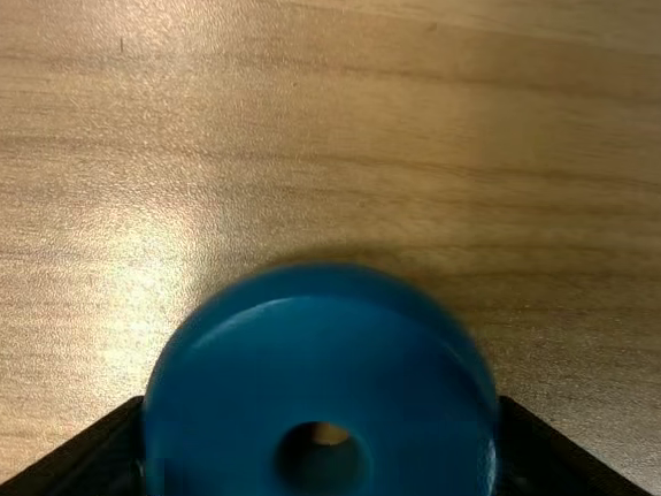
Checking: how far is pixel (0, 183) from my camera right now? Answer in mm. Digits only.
87
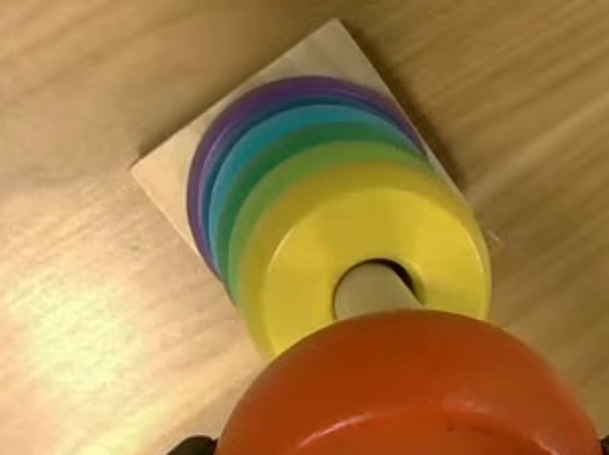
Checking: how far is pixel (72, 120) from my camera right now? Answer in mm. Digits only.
269
